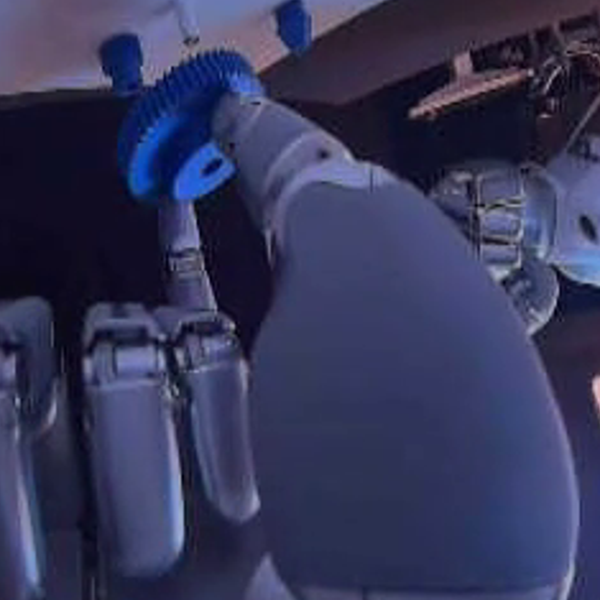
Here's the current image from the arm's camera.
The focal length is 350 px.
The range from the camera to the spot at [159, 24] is 14.2 centimeters.
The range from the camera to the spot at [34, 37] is 9.8 centimeters.
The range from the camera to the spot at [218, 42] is 19.0 centimeters.
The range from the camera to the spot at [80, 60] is 13.3 centimeters.
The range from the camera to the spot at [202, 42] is 18.1 centimeters.
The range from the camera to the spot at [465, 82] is 130.4 centimeters.
